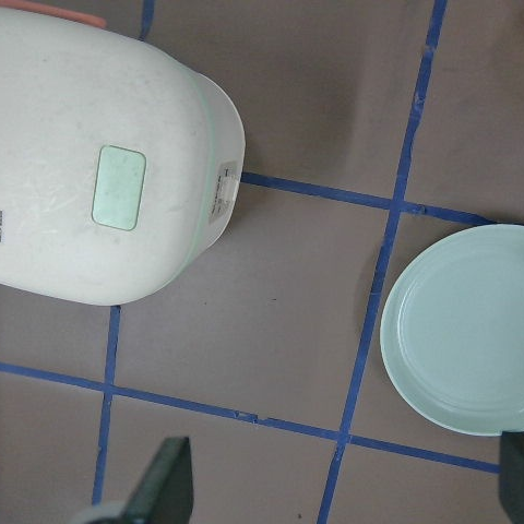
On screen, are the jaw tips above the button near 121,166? no
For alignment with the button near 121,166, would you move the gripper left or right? left
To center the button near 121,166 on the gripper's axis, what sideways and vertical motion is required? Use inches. left: 4.5 and up: 3.9
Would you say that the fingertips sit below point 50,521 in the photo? no
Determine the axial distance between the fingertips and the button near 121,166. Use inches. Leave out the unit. 5.1
